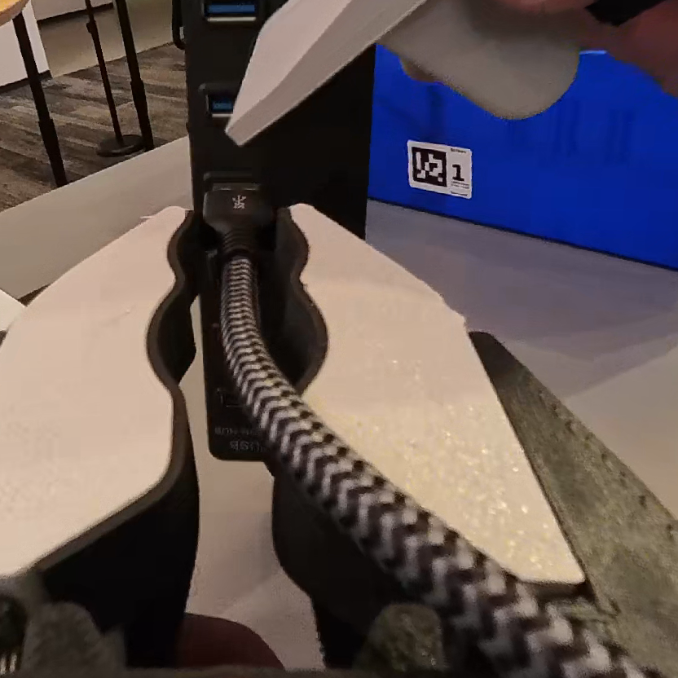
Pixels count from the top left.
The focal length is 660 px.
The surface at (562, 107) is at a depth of 32 centimeters.
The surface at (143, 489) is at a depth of 7 centimeters.
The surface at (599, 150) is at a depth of 32 centimeters.
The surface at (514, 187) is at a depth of 36 centimeters.
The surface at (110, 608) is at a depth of 7 centimeters.
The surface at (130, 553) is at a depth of 7 centimeters.
